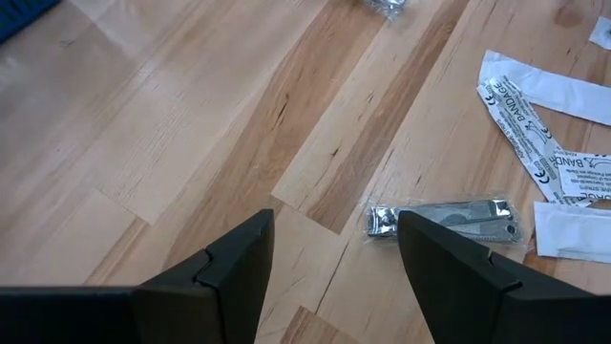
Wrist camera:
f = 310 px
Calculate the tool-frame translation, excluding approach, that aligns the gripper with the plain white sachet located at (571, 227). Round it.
Right: 13 cm, then down: 3 cm.

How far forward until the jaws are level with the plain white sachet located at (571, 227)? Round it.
5 cm.

